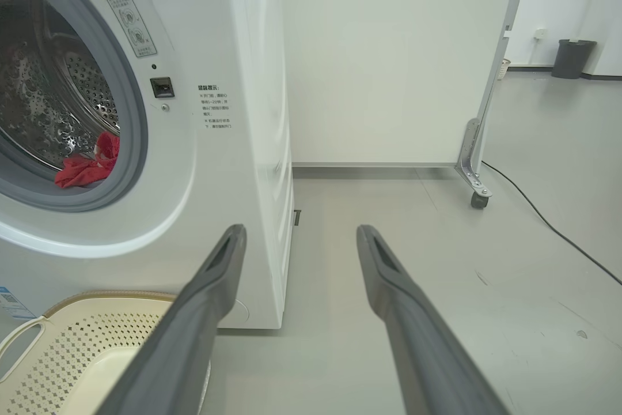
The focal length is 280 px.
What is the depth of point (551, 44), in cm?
256.1
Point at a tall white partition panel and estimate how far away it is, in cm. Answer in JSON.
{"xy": [382, 81], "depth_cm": 82.5}
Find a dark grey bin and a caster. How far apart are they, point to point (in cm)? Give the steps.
Dark grey bin: pixel (572, 57), depth ≈ 245.2 cm
Caster: pixel (477, 199), depth ≈ 85.0 cm
Gap across the image ≈ 255.7 cm
Depth gap = 245.2 - 85.0 = 160.2 cm
Total distance = √(gap across the image² + depth gap²) = √(255.7² + 160.2²) = 301.7 cm
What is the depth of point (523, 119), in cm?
152.8
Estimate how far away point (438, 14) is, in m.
0.718
